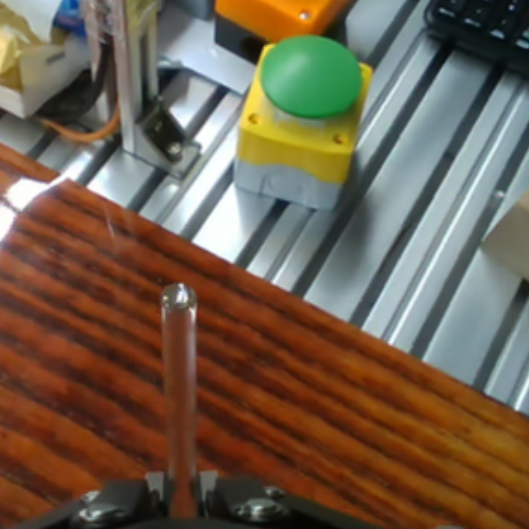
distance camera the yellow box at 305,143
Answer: 496 millimeters
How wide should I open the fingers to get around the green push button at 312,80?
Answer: 58 millimeters
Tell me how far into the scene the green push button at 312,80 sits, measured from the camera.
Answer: 487 millimeters
